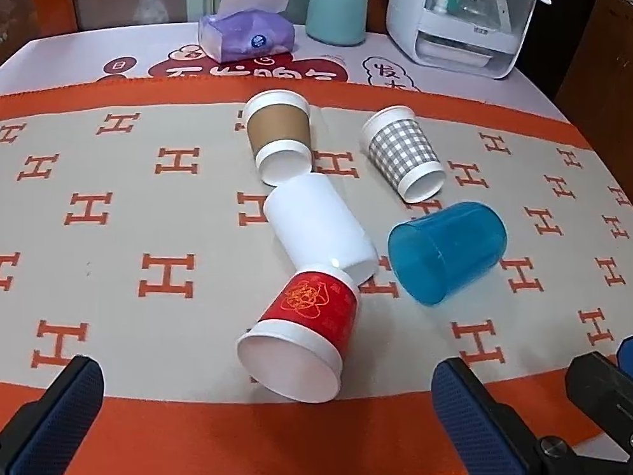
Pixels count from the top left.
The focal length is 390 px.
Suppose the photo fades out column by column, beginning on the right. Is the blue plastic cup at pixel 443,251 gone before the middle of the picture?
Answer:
yes
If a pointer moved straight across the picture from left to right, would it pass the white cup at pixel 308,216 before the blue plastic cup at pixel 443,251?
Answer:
yes
